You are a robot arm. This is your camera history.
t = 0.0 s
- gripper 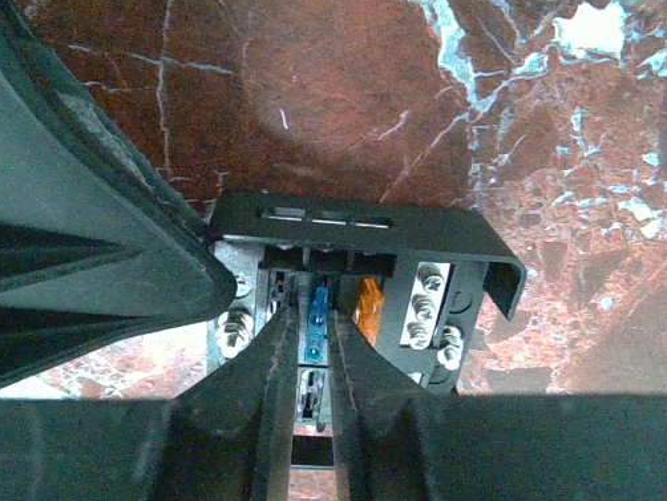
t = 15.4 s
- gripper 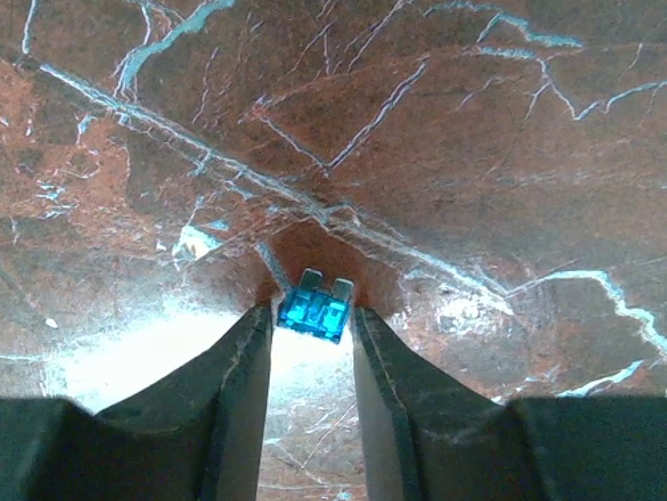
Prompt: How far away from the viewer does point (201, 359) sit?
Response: Around 10.1 cm

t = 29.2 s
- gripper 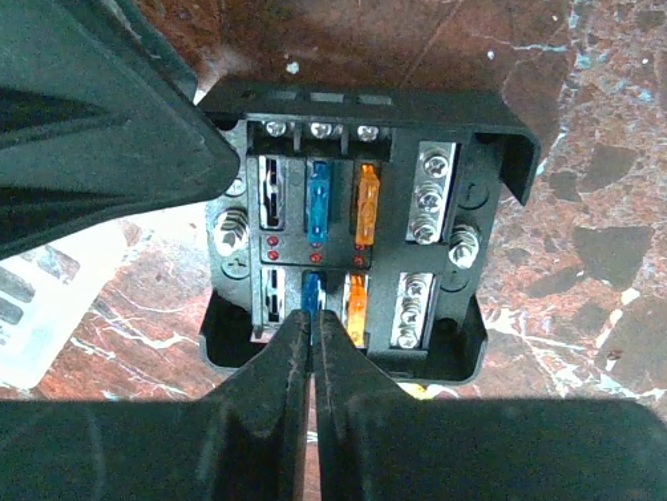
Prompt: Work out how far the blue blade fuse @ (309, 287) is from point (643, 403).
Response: Around 15.4 cm

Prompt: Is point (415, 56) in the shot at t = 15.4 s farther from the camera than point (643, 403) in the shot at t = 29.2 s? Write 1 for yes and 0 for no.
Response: 0

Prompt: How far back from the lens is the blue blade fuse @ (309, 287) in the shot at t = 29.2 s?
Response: Around 15.2 cm

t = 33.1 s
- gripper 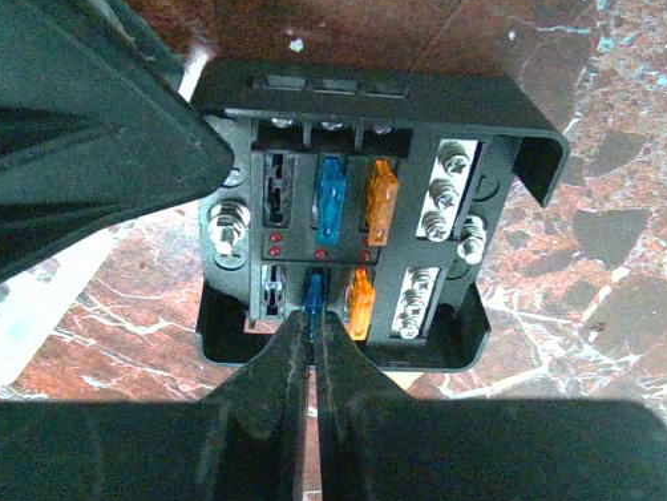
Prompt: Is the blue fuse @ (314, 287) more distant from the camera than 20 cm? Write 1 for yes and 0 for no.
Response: 0

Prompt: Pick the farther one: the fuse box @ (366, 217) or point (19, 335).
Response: Point (19, 335)

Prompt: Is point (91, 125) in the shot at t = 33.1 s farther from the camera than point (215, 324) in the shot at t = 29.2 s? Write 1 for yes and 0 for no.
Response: 0

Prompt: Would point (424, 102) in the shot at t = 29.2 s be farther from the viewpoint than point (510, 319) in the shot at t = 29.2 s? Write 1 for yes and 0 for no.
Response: 0

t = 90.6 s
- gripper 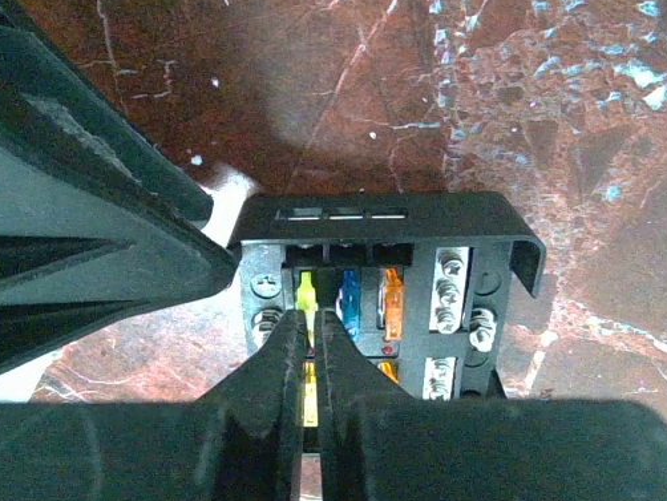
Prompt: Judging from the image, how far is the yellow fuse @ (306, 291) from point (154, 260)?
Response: Around 4.7 cm

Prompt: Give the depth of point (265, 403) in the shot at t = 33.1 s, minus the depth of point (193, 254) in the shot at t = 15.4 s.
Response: -6.2 cm

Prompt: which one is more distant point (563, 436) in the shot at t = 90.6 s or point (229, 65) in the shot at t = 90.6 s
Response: Point (229, 65) in the shot at t = 90.6 s

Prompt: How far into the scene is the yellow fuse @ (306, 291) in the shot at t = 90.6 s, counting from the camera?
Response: Around 14.9 cm

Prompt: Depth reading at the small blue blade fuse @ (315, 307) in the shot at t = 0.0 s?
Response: Around 14.9 cm

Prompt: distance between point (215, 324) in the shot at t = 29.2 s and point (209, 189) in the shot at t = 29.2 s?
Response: Around 6.3 cm

